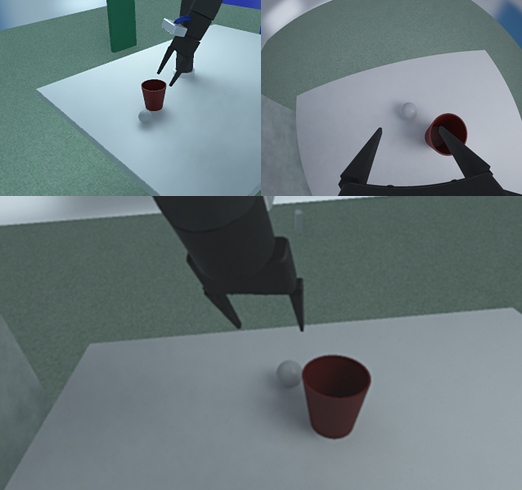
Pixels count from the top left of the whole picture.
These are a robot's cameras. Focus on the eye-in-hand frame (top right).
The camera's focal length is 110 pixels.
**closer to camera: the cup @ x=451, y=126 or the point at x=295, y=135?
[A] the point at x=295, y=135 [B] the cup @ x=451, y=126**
[B]

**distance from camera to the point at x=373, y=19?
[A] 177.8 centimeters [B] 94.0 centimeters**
[A]

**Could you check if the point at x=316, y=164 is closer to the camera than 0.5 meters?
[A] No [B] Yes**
[B]

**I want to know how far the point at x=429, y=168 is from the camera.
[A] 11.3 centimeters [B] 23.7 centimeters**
[B]

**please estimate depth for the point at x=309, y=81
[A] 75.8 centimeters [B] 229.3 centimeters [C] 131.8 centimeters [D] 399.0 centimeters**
[C]

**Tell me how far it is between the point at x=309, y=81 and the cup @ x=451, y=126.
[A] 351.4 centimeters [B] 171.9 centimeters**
[B]

